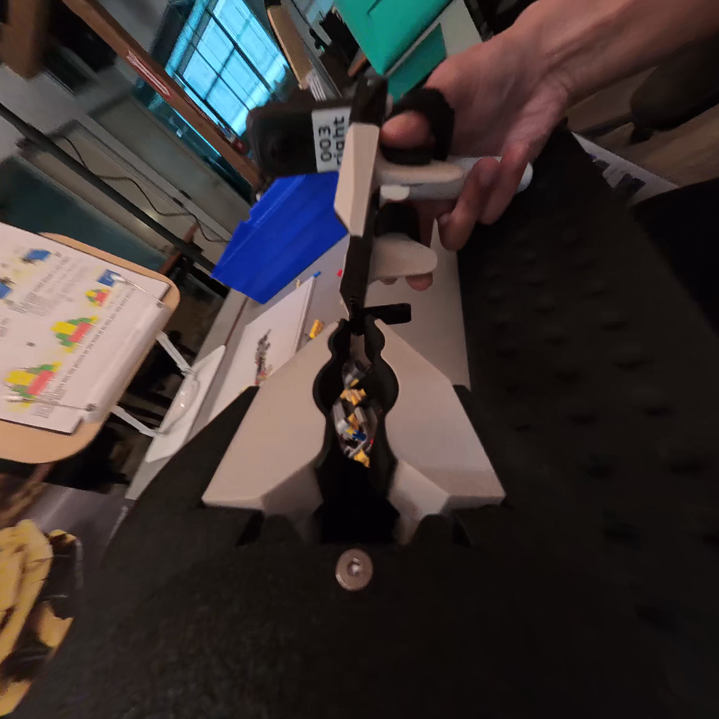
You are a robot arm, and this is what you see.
Is the distance from the camera to the black dimpled strip at 583,389 greater than the distance to the blue bin at 288,233?
Nope
Tell me how far into the scene the picture board at 60,336 sits, measured from the camera. Reply in plain English.
Relative to the camera, the picture board at 60,336 sits at a depth of 44 cm.
Pick the nearer of pixel 502,120 and pixel 30,642. Reply in plain English.
Comparing how far pixel 502,120 and pixel 30,642 are from the camera, the nearer is pixel 502,120.
Depth estimate for pixel 681,334, please. Reply in plain English.
From the look of it, pixel 681,334 is 12 cm from the camera.
Can you measure the blue bin at 288,233 to the black dimpled strip at 583,389? Reply in plain English.
Measured in 3D, the distance from the blue bin at 288,233 to the black dimpled strip at 583,389 is 45 cm.
